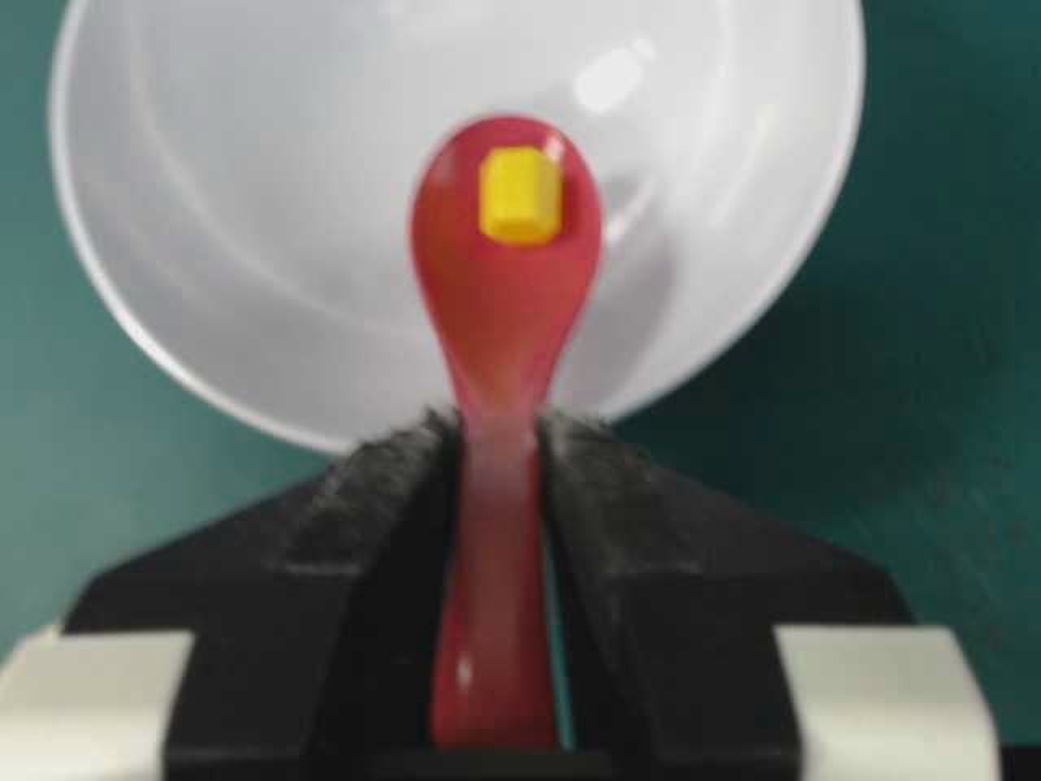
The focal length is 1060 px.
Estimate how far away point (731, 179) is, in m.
0.217
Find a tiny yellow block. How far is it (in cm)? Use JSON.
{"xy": [521, 196], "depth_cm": 18.1}
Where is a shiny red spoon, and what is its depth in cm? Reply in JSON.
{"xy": [501, 311], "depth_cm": 17.5}
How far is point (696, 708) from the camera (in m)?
0.078
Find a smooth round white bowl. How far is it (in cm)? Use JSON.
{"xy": [246, 244], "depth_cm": 24.1}
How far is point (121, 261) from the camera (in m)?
0.217
